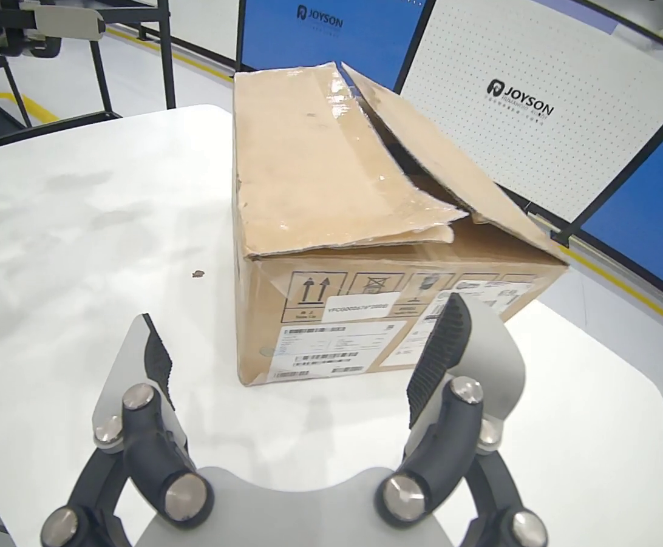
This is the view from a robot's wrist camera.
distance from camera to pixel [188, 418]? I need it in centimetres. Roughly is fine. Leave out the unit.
24

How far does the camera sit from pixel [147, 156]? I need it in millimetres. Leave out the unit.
476

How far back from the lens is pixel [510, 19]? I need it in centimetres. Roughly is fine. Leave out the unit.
168

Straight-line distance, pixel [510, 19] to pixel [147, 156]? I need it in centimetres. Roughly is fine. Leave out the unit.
220

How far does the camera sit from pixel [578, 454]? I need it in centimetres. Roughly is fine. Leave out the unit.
31

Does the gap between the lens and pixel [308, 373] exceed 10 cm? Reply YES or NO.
YES

